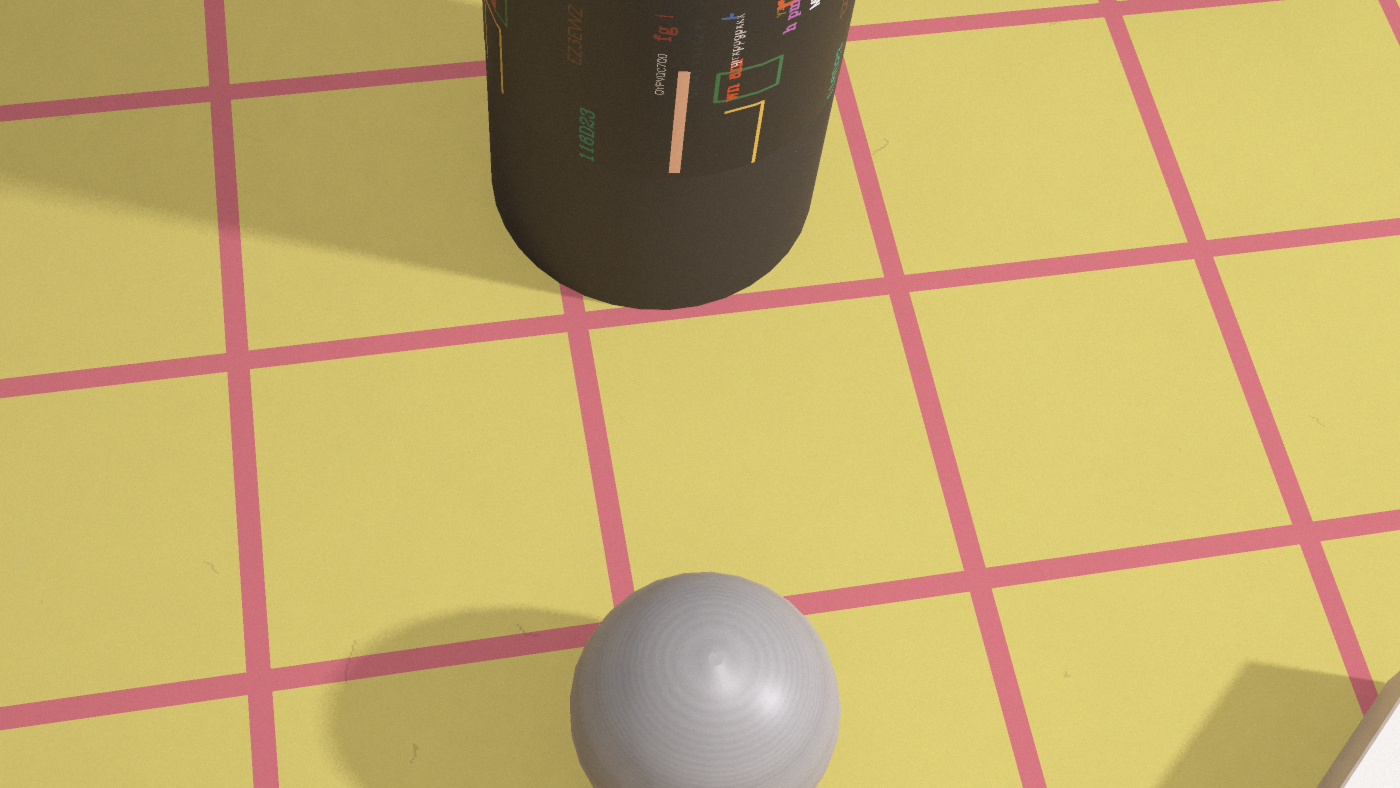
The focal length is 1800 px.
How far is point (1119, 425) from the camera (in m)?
0.317
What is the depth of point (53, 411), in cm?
30.3
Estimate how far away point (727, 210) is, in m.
0.298
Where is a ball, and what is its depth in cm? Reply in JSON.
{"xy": [704, 690], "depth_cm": 24.6}
